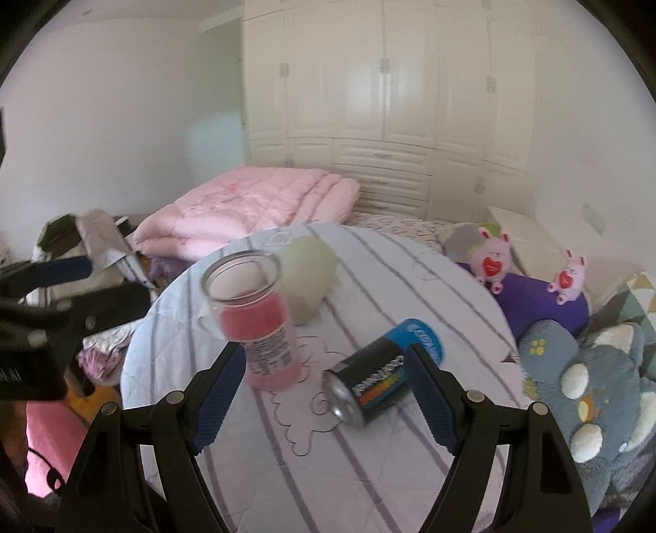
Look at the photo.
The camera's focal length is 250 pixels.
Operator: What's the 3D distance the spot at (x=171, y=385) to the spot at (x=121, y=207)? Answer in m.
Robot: 2.491 meters
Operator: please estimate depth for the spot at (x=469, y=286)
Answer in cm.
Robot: 36.9 centimeters
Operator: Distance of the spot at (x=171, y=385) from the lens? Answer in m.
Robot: 0.238 meters
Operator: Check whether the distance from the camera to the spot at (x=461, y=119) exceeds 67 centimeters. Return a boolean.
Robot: true
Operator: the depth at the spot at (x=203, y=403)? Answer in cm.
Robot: 7.0 centimeters
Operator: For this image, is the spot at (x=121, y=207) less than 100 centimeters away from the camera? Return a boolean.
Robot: false
